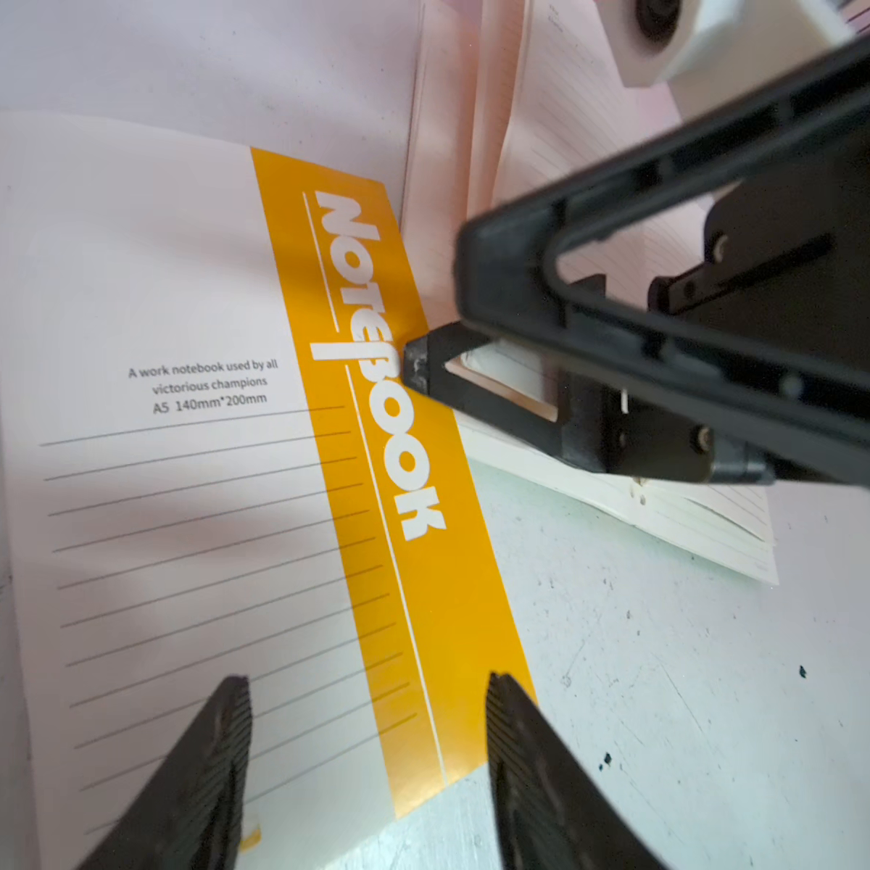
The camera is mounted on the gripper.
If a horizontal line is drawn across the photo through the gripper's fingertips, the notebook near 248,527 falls above it.
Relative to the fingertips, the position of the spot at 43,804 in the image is lower.
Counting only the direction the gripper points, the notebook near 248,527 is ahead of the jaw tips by 5.8 cm.
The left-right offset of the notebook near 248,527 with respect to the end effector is 3.6 cm to the left.
